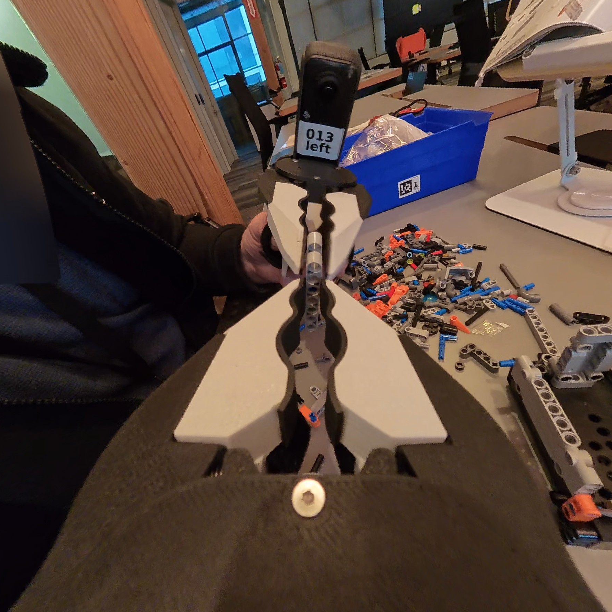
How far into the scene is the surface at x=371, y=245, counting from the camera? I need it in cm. I'd estimate 44.1 centimetres.
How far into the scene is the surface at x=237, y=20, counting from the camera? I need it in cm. I'd estimate 495.6 centimetres.
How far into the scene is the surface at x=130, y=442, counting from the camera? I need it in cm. I'd estimate 6.3 centimetres.
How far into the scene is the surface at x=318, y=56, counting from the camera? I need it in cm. I'd estimate 19.6 centimetres.
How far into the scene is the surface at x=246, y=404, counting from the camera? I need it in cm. I'd estimate 7.1 centimetres.
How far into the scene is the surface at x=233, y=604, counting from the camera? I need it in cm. I'd estimate 3.8 centimetres.
